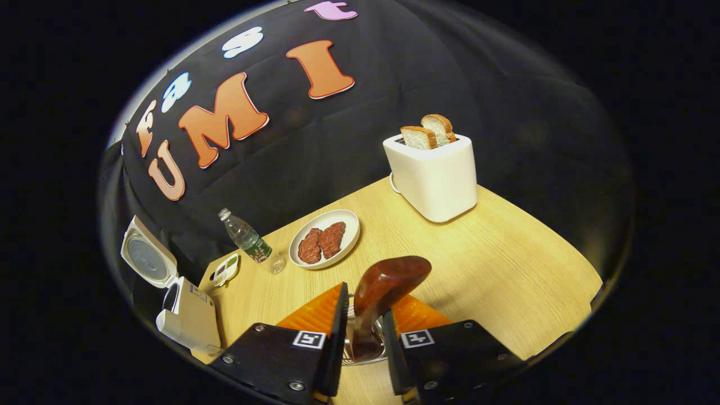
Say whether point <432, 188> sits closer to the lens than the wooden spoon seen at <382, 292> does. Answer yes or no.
No
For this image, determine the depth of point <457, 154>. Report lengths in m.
Approximately 0.248 m
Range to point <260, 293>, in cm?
Approximately 35.7 cm
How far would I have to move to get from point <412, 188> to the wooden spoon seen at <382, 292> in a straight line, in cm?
Approximately 30.4 cm
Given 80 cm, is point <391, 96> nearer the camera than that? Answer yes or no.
Yes
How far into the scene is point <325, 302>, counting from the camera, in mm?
Approximately 106 mm
